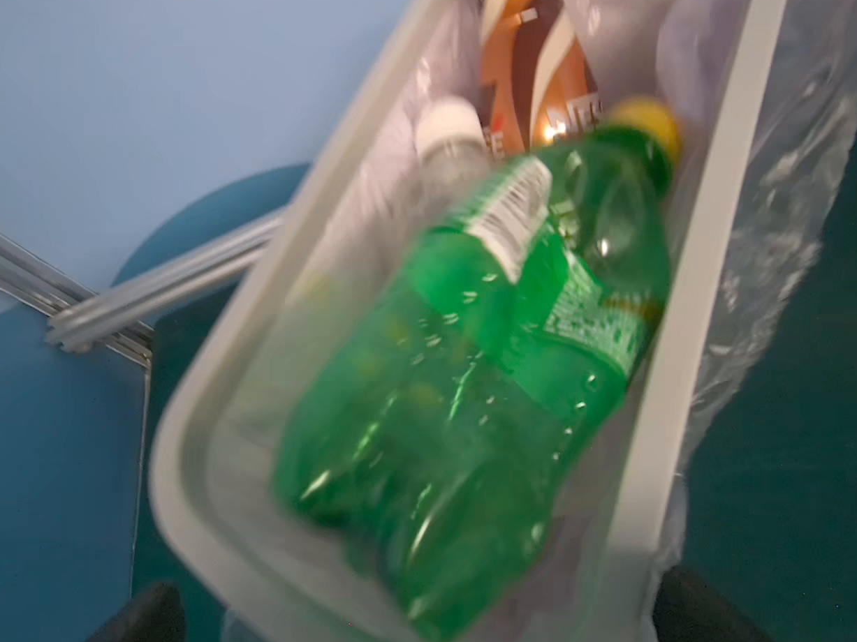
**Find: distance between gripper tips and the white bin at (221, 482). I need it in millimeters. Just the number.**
78

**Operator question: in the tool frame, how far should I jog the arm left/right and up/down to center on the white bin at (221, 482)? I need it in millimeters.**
57 left, then 20 down

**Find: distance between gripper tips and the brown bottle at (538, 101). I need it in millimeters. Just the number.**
165

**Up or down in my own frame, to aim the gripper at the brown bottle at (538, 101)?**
up

